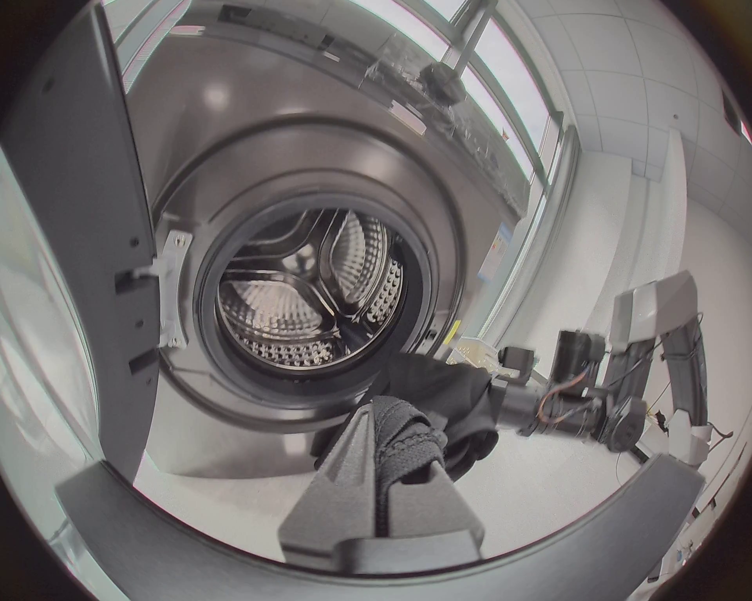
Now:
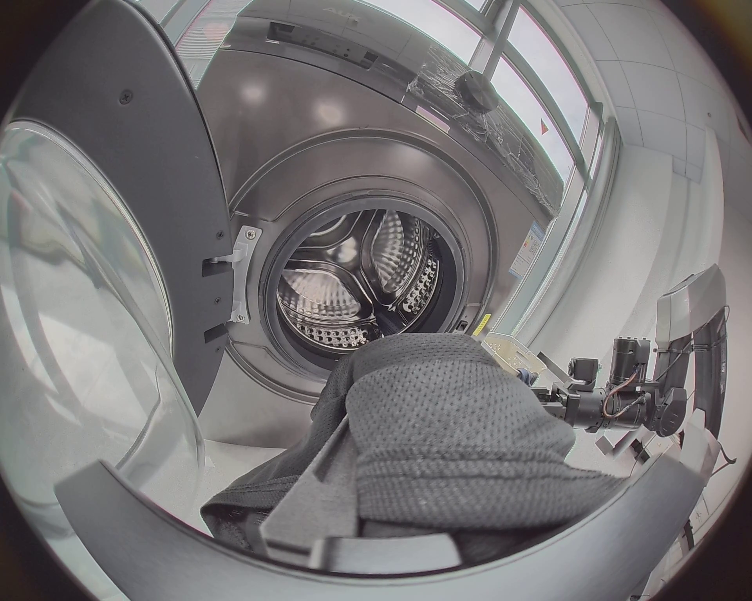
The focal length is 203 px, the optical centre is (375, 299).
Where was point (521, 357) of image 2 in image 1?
[490, 358]
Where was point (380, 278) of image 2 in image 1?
[342, 287]
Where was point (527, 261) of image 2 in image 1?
[495, 264]
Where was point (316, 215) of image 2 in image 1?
[256, 214]
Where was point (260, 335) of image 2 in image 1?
[201, 359]
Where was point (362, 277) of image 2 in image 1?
[321, 288]
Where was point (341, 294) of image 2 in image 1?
[301, 307]
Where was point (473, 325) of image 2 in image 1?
[442, 333]
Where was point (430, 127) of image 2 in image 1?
[390, 117]
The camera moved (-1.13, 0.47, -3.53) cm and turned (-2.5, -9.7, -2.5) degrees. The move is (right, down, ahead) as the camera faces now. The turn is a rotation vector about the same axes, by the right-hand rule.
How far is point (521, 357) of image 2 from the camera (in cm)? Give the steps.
Match in image 1: (490, 358)
Lens distortion: too large to triangulate
Depth ~ 84.7 cm
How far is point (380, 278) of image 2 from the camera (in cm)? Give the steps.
Match in image 1: (342, 287)
Lens distortion: small
With the camera's turn undone = (342, 287) rotated by (2.5, 9.7, 2.5) degrees = (377, 278)
Disparity in x = 377 - 380 = -3 px, too small to triangulate
Depth ~ 62.3 cm
